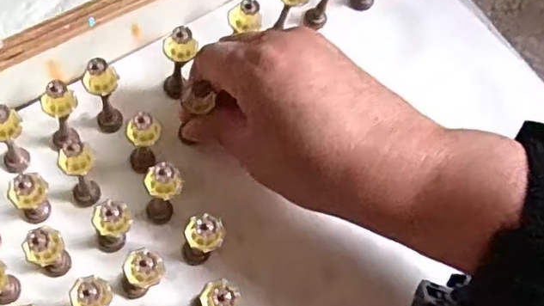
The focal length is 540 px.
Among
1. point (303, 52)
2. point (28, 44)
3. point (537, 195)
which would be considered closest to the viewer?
point (537, 195)

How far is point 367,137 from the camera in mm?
243

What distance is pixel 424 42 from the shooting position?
387mm

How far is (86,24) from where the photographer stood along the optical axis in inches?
11.59

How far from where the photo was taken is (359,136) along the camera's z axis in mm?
242

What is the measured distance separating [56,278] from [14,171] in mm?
68

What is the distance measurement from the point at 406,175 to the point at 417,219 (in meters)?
0.019

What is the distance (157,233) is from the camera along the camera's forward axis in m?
0.296

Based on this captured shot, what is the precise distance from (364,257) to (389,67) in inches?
5.48

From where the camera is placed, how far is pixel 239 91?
0.852 feet

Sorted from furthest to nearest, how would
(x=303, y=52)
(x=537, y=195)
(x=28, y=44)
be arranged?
(x=28, y=44) → (x=303, y=52) → (x=537, y=195)

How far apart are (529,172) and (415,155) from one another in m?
0.040

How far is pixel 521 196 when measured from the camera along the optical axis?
22.5 centimetres

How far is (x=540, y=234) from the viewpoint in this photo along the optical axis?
220mm

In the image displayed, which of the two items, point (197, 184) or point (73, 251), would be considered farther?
point (197, 184)

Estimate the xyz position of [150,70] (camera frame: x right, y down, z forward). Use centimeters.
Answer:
(-7.6, -5.1, 33.2)

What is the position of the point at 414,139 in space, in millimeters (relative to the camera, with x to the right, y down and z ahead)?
(57, -4, 246)

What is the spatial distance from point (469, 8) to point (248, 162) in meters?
0.217

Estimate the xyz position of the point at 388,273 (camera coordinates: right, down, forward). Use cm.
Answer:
(5.8, 6.5, 29.7)

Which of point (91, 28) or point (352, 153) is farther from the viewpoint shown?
point (91, 28)

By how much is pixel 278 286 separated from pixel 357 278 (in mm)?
42

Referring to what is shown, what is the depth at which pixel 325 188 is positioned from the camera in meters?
0.247

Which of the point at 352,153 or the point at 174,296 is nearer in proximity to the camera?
the point at 352,153
